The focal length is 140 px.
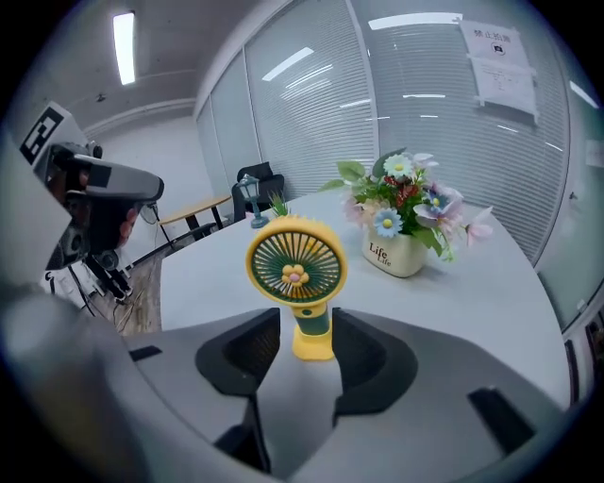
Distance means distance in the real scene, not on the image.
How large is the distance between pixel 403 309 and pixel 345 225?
0.287 meters

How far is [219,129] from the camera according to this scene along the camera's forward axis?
5.114 feet

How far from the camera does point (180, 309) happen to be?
20.5cm

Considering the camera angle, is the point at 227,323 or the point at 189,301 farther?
the point at 189,301

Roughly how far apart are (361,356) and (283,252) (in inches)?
3.32

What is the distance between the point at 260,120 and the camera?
1.067 metres

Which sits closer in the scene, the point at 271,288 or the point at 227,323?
the point at 227,323

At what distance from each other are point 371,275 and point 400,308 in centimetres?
7.6

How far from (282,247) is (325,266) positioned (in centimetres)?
3.4

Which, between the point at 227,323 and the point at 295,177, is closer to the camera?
the point at 227,323

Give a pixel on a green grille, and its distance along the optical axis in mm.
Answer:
[294, 266], 104 mm

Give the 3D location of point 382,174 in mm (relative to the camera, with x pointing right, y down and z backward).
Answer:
(113, -95, -181)

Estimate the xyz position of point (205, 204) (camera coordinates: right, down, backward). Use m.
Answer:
(-1.199, -0.427, -1.498)

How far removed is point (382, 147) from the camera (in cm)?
64.1

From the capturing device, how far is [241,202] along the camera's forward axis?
1172 millimetres

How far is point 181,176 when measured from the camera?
7.242 ft

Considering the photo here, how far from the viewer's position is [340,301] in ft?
0.675

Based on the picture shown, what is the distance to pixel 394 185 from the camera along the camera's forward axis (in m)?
0.161
